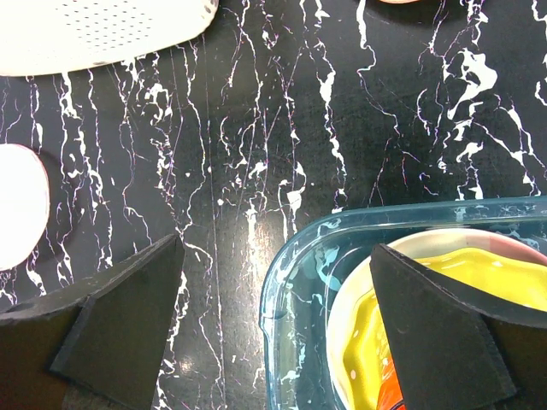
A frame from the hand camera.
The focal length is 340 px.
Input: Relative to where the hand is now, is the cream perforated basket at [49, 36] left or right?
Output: left
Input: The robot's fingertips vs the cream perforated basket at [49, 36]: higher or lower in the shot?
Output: lower
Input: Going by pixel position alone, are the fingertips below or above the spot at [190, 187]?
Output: below
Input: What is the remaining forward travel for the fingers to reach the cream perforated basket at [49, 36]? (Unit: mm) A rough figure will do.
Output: 238 millimeters
